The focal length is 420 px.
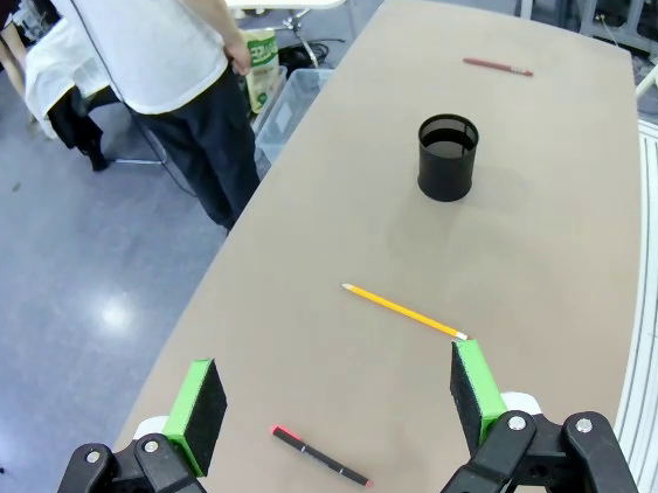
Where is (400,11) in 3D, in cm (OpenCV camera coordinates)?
(16.6, -54.9, 87.5)

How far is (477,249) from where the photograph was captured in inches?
22.14

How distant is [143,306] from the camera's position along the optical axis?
1715 mm

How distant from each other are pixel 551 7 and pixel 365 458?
292.7 cm

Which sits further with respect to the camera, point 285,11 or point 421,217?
point 285,11

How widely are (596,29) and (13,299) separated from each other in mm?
3701

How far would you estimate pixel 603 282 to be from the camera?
50.3cm

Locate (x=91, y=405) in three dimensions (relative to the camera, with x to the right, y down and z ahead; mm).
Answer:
(-1013, 684, 1526)

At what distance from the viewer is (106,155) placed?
2.263 meters

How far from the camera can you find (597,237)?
1.757ft

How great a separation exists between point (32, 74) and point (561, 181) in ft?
7.250

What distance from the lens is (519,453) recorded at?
8.2 cm

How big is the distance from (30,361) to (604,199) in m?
2.297

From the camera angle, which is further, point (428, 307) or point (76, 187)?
point (76, 187)

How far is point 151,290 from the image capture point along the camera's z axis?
1747 mm

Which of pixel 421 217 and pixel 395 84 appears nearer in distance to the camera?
pixel 421 217

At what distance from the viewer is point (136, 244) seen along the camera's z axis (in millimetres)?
1889

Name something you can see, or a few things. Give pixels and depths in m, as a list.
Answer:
- black pen (320, 456): 0.455 m
